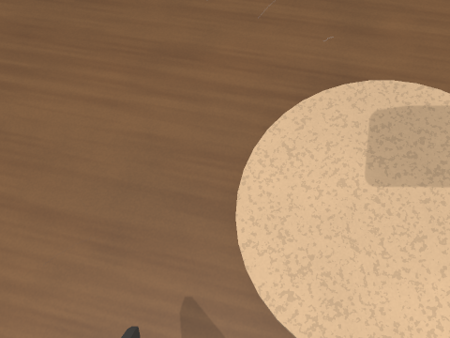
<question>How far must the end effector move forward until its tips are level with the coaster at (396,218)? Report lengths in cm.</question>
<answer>3.6</answer>
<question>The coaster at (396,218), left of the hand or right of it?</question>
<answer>right</answer>
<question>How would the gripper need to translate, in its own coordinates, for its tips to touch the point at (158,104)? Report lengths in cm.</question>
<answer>left by 5.2 / up by 3.7 / forward by 7.6</answer>
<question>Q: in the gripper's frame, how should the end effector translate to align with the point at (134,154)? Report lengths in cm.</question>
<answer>left by 5.8 / up by 2.3</answer>
